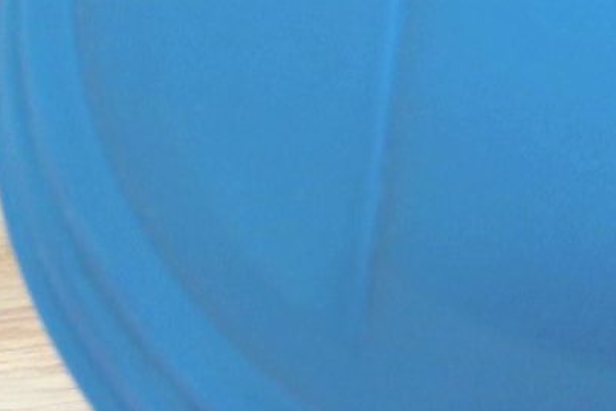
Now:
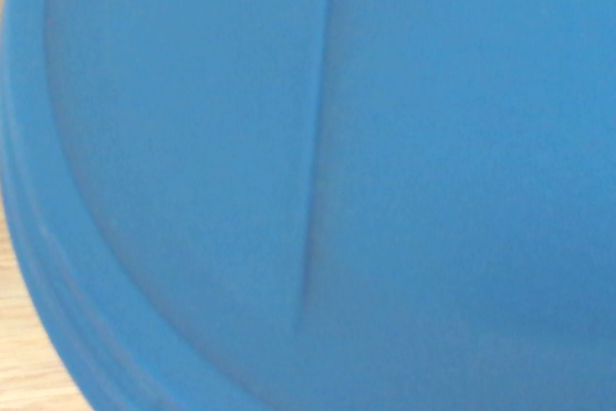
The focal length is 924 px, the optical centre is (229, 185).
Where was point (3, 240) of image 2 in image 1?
out of view
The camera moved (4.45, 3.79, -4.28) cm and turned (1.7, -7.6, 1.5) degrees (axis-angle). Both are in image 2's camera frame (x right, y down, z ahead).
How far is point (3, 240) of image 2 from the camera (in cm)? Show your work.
Match in image 1: out of view, so can't triangulate
Depth by eye: about 33.6 cm
